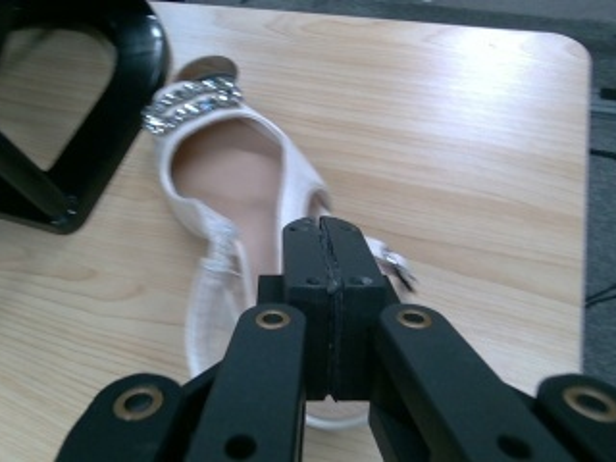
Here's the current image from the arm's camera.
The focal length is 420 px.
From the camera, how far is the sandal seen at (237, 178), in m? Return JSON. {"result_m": 0.214}
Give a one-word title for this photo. Sandal
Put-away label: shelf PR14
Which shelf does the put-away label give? The label gives shelf PR14.
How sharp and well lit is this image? The image is a bit soft and blurry, with a bright glare on the tabletop toward the upper right.
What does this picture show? A black robotic gripper is held over a pale sandal with a sparkly strap, lying on a light wood-grain tabletop.
